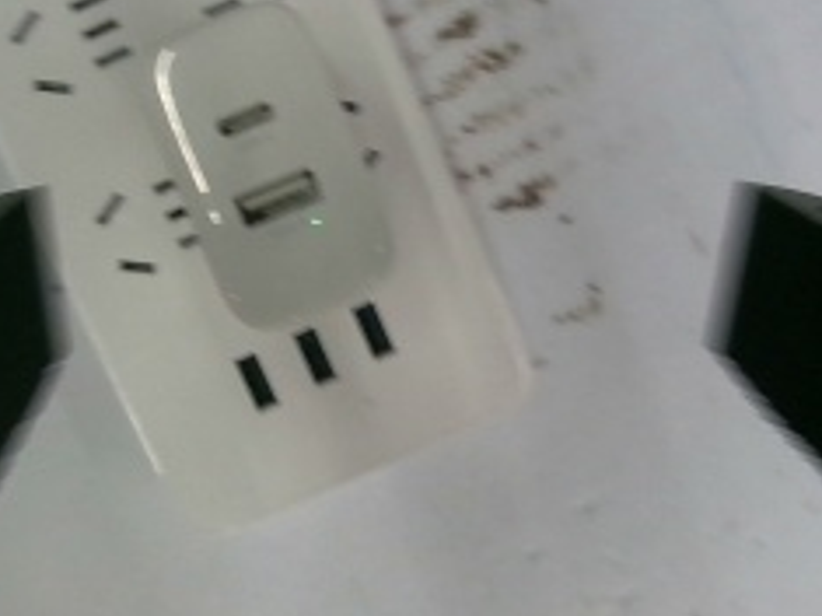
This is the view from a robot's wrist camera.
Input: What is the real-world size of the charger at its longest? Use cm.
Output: 6.5cm
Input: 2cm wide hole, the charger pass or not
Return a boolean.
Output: false
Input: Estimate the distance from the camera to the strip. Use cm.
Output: 16.2cm
